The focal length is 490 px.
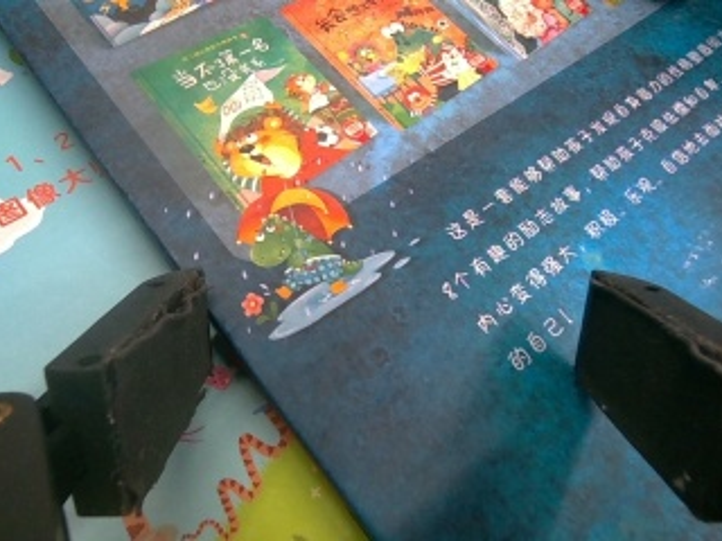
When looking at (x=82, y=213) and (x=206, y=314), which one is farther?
(x=82, y=213)

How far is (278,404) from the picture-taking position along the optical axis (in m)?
0.087

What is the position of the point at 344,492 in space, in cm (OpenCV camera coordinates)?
(-0.3, 3.7, 8.2)

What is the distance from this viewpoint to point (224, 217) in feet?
0.325

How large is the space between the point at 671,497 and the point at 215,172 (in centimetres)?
10.6

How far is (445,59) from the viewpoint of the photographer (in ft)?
0.437

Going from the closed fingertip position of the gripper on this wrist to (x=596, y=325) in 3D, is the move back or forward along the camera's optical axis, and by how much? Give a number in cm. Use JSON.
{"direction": "back", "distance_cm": 2.7}

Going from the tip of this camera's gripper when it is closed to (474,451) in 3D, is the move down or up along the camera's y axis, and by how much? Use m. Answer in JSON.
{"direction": "down", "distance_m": 0.025}

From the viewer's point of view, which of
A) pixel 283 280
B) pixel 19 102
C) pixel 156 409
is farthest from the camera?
pixel 19 102

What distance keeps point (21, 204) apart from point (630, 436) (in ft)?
0.439

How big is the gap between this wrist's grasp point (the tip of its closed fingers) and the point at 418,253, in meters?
0.017

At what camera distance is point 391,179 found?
10.7 cm

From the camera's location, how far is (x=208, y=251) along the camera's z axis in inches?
3.77

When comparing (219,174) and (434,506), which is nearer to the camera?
(434,506)

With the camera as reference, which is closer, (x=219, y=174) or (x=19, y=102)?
(x=219, y=174)

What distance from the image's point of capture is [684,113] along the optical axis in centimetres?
13.0

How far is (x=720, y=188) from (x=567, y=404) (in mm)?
71

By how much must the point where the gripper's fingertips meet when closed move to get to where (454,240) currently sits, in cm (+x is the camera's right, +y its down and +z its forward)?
(1.2, -1.3, -1.0)

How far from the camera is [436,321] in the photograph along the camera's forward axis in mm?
95

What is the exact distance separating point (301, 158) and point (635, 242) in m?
0.075

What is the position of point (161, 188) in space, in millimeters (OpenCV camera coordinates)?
(-44, -18, 107)

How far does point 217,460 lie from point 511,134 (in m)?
0.099

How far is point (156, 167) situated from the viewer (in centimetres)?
10.8

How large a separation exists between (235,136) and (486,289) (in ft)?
0.208

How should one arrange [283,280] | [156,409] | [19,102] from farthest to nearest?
1. [19,102]
2. [283,280]
3. [156,409]

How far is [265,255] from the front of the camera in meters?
0.096

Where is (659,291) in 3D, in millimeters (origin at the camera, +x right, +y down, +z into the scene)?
(48, 3, 80)
